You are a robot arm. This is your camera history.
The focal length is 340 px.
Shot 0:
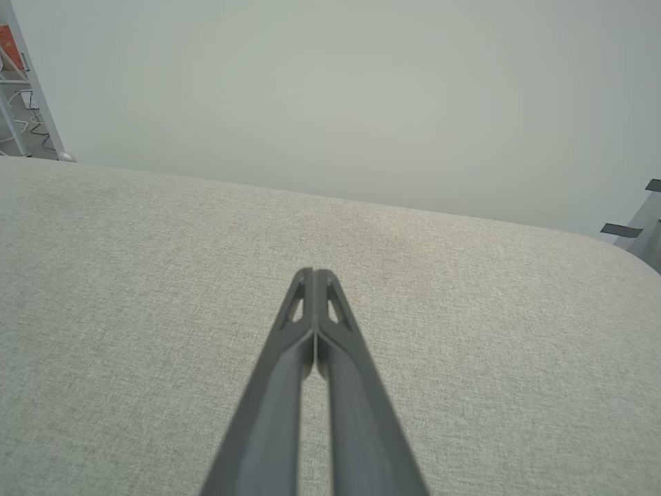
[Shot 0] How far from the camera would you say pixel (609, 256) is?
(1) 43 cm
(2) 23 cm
1
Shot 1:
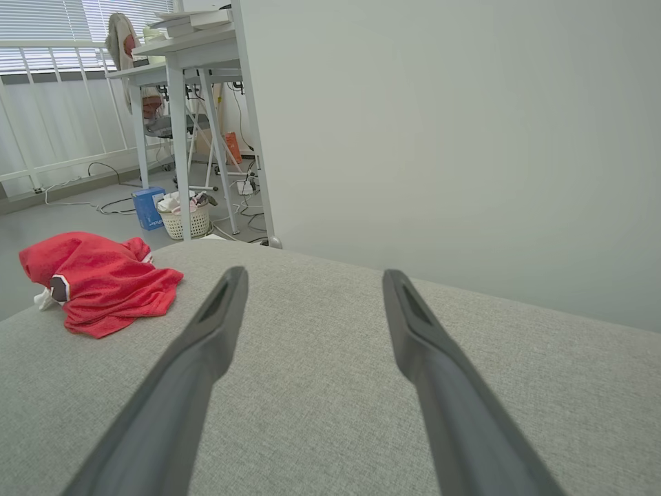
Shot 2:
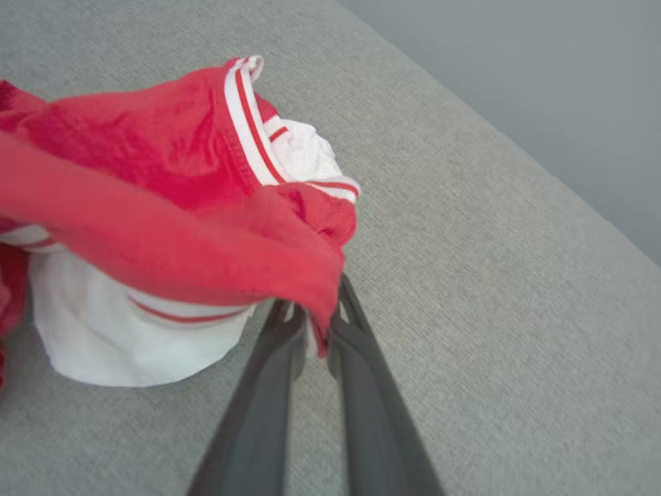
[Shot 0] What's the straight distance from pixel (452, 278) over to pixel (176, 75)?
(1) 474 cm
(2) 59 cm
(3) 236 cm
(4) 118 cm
2
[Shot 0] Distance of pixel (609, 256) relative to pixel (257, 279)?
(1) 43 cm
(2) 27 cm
1
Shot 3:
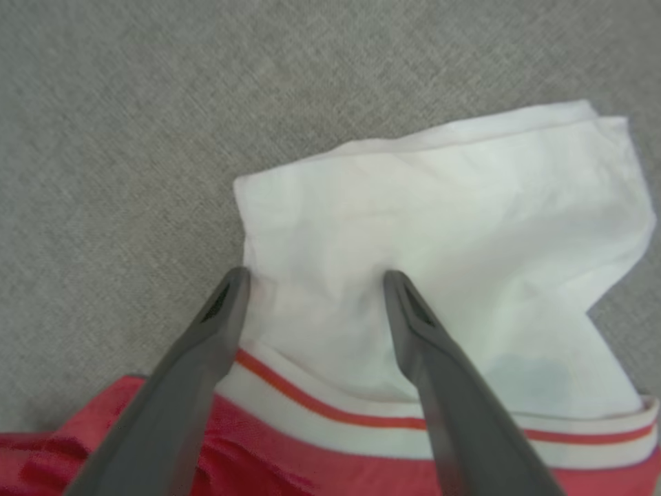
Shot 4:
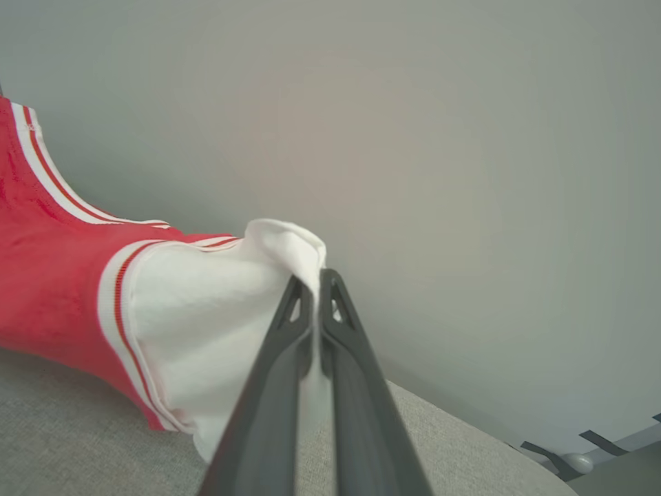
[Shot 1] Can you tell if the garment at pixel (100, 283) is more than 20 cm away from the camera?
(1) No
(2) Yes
2
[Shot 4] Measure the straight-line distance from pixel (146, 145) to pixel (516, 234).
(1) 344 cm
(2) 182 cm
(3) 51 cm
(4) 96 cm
3
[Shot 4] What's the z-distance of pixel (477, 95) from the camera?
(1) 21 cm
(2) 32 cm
2
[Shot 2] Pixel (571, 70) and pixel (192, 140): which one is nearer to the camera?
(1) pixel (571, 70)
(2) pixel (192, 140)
2
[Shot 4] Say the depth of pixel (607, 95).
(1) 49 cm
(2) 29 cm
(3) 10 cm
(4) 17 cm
2
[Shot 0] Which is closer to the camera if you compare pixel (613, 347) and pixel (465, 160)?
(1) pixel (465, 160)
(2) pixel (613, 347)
2
